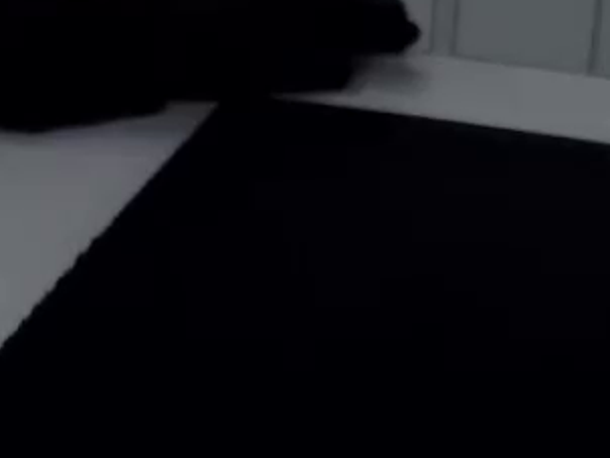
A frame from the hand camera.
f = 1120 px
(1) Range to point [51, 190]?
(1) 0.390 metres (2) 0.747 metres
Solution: (2)
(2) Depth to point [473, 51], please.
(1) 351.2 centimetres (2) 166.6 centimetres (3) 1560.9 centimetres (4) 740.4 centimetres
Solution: (1)
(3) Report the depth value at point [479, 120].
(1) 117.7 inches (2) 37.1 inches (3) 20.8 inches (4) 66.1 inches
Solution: (2)
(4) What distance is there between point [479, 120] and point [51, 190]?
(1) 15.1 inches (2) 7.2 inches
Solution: (1)
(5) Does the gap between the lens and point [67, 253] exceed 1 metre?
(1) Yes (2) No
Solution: (2)
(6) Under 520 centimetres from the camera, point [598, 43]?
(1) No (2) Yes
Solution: (2)
